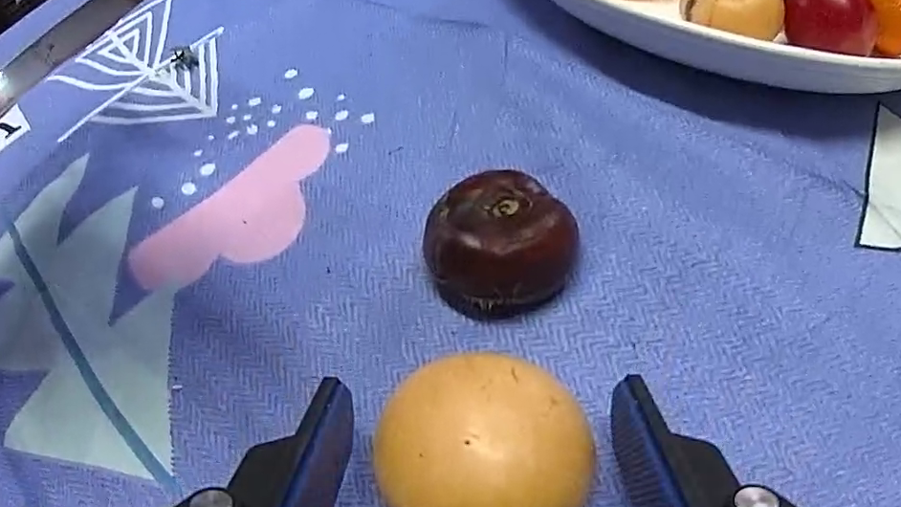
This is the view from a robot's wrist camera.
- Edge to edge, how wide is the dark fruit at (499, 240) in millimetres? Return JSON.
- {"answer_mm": 41}
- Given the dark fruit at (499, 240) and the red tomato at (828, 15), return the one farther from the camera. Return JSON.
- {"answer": "red tomato"}
